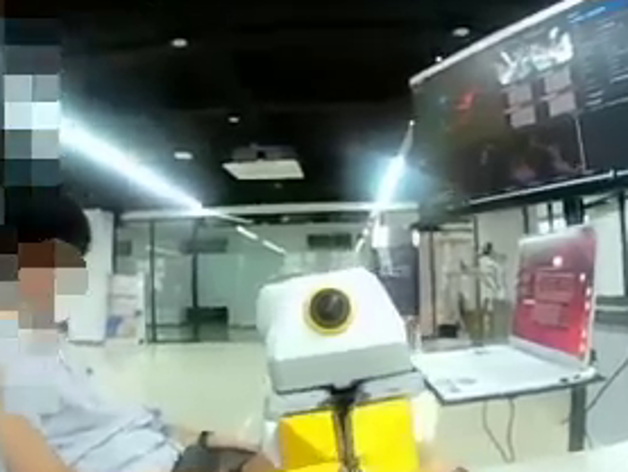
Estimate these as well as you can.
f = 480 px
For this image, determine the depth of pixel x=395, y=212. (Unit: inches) 195.3 inches
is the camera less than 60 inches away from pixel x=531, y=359 yes
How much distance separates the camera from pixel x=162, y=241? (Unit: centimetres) 495.5 centimetres
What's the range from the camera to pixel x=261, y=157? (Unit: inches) 193.4 inches
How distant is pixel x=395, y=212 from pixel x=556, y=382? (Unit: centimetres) 436.0 centimetres
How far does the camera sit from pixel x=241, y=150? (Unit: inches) 192.6 inches
